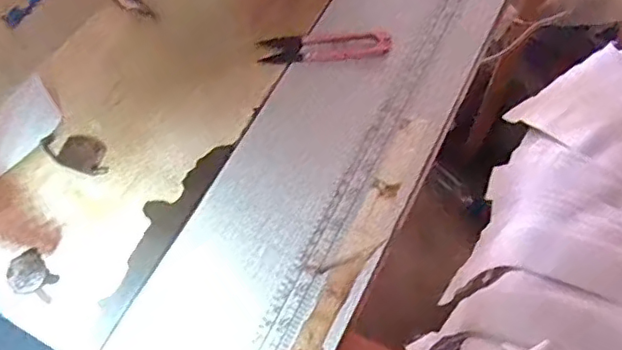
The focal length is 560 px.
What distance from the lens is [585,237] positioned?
60.5 centimetres

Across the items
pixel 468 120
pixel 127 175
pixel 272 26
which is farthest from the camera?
pixel 468 120

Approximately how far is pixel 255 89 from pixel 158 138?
0.260 ft

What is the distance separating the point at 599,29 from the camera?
0.840m

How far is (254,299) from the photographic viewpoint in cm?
36.3

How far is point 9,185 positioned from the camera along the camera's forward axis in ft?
1.290

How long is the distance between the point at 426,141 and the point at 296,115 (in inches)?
3.81

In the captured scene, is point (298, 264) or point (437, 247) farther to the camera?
point (437, 247)

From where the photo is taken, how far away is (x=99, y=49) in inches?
17.10

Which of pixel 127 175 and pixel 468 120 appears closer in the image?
pixel 127 175

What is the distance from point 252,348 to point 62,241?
14.7 cm

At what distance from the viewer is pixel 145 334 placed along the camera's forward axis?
0.353 meters

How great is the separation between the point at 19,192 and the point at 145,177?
3.41 inches

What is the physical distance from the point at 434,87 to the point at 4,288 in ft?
1.077

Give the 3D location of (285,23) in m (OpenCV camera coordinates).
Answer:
(-0.020, -0.121, 0.451)

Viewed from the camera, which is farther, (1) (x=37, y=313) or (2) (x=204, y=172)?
(2) (x=204, y=172)

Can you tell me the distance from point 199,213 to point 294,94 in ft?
0.373

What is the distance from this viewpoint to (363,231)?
14.94 inches

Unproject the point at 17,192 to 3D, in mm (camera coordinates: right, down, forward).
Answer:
(-203, 12, 391)

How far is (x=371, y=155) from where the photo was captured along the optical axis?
15.95 inches

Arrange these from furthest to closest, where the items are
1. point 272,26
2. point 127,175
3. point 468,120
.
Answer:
point 468,120 > point 272,26 > point 127,175

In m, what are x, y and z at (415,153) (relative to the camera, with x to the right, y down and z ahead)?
(0.075, -0.015, 0.404)

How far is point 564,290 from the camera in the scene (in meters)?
0.584
